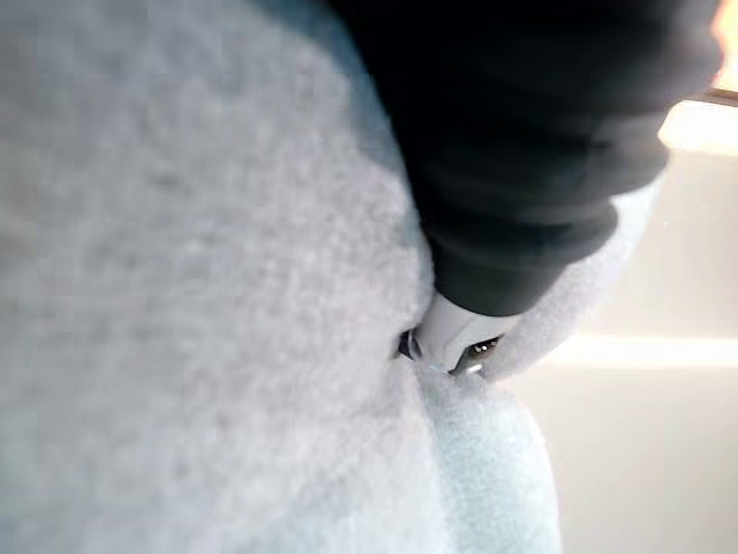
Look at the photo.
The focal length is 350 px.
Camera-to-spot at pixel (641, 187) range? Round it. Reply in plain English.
The spot at pixel (641, 187) lies at roughly 6 cm from the camera.

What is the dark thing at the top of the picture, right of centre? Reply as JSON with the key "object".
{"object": "a black ribbed sleeve, like a bellows"}

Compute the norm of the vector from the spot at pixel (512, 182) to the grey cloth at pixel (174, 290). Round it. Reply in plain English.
The distance from the spot at pixel (512, 182) to the grey cloth at pixel (174, 290) is 5 cm.

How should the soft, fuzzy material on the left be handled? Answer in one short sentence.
Grip it gently by a fold and lift slowly so it doesn't snag or slip.

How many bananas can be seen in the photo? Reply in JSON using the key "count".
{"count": 0}

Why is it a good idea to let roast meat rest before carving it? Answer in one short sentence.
Resting helps the meat hold on to its juices when it is cut.

